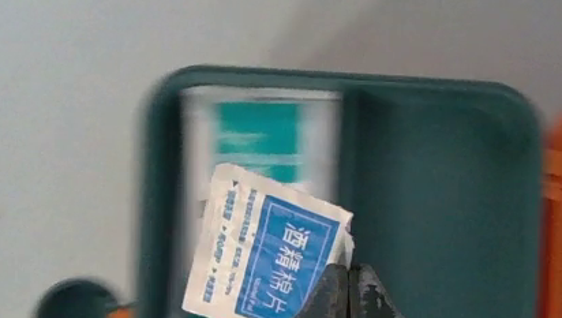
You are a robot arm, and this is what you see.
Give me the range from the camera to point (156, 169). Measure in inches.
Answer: 9.1 in.
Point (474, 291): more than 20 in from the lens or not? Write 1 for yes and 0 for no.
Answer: 0
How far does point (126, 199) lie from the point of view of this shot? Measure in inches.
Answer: 14.1 in.
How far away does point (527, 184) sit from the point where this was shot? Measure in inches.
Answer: 8.9 in.
